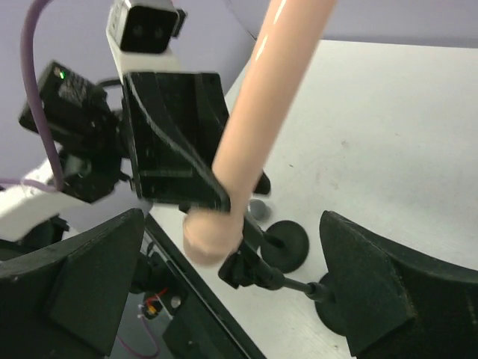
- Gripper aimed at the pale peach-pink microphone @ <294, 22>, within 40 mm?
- nope
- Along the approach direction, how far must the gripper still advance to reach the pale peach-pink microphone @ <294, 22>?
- 3.0 in
